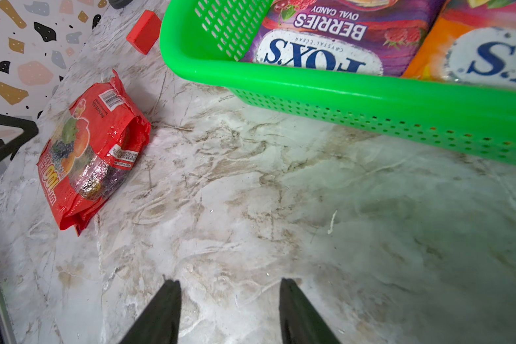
I'm about to grab the red candy bag. How wide is it in mm? Leave out the unit. 161
Who's closer to the camera, the basket or the red candy bag? basket
Measure how far the basket seen at [487, 122] and the red candy bag seen at [97, 141] are from each other. In mm, please. Leave out the unit. 317
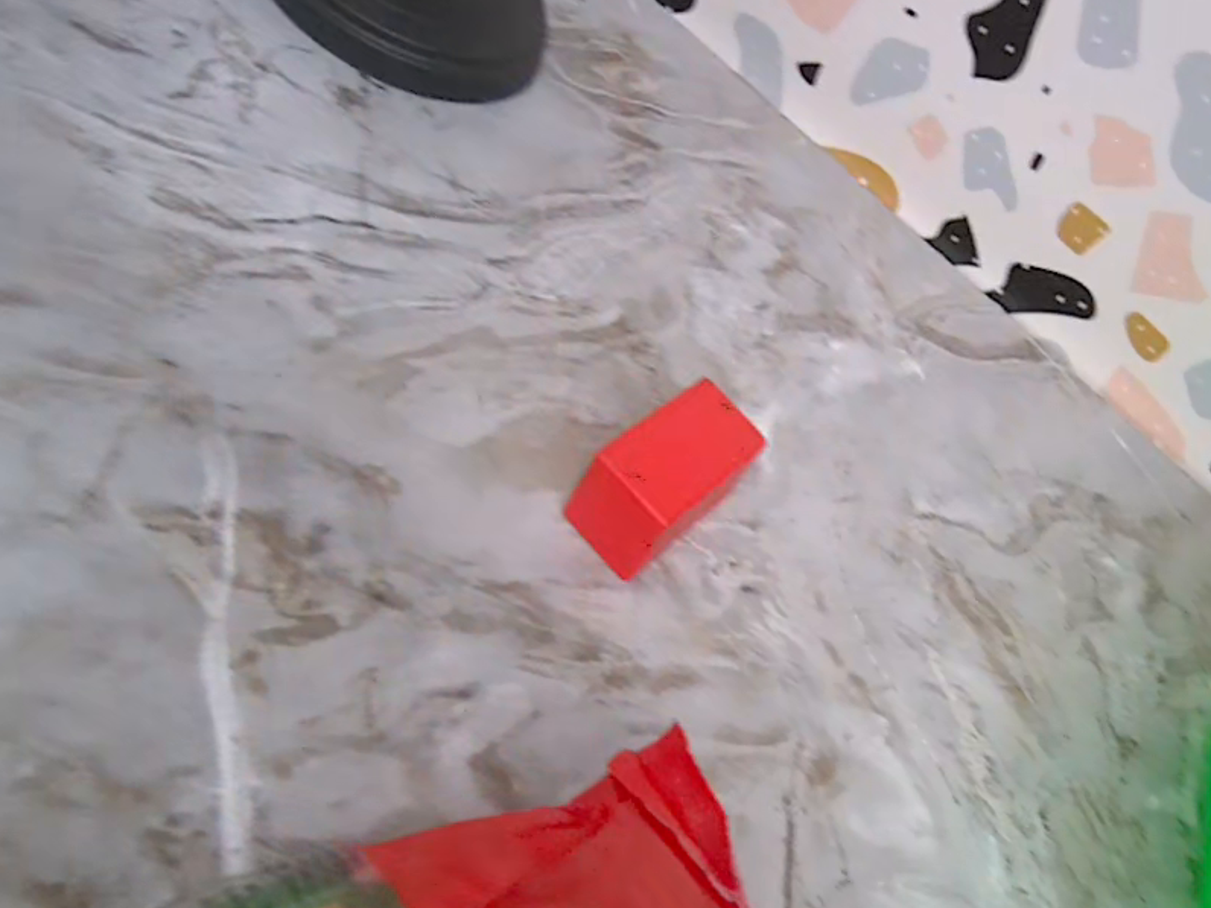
I'm about to grab the small red block. How wide is it in mm? Leave out the unit. 30
